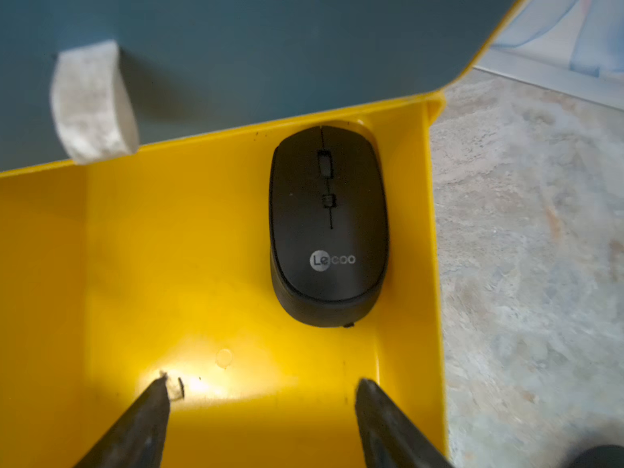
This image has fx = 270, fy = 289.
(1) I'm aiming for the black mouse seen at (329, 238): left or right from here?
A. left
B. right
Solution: B
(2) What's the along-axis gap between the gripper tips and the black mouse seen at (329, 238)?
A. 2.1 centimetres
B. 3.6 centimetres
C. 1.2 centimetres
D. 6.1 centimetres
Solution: D
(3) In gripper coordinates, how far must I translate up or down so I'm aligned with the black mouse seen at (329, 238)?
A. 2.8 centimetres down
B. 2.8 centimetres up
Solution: B
